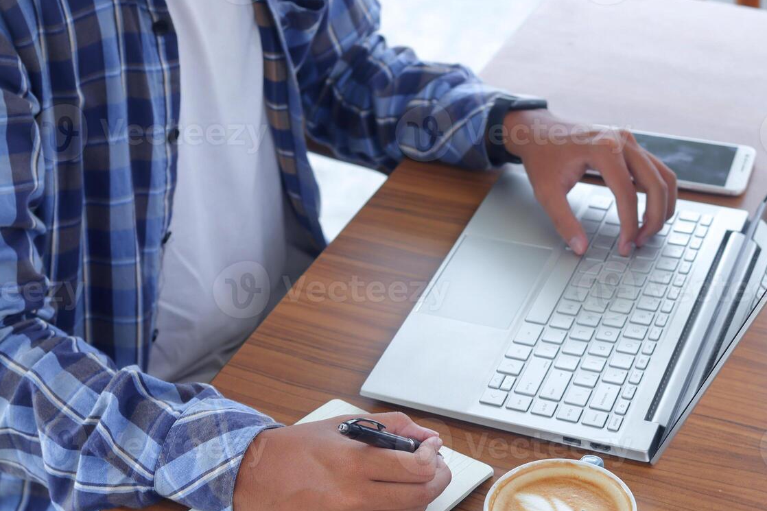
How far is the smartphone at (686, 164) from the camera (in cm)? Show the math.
Opposite edges: (634, 137), (755, 154)
True size across the view ≈ 14.3 cm
Apparent size = √((755 - 634)² + (154 - 137)²) = 122 px
Focal length ≈ 900 px
Depth = focal length × true size / apparent size = 900 × 14.3 / 122 = 105.5 cm
